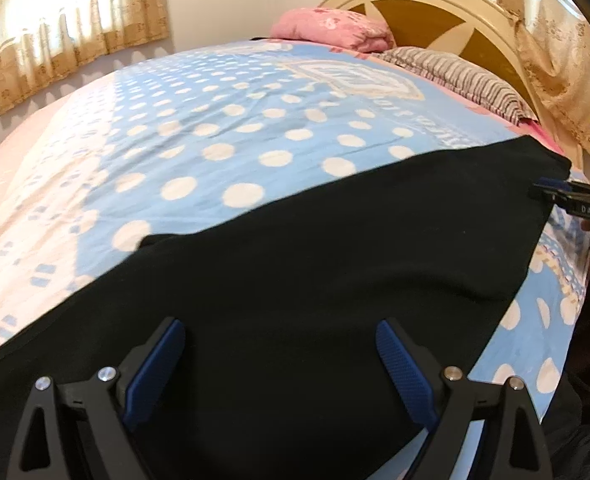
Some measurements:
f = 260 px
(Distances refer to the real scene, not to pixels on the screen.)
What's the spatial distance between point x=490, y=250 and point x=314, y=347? 6.2 inches
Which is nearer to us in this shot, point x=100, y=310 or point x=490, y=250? point x=100, y=310
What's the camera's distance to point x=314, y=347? 4.3 inches
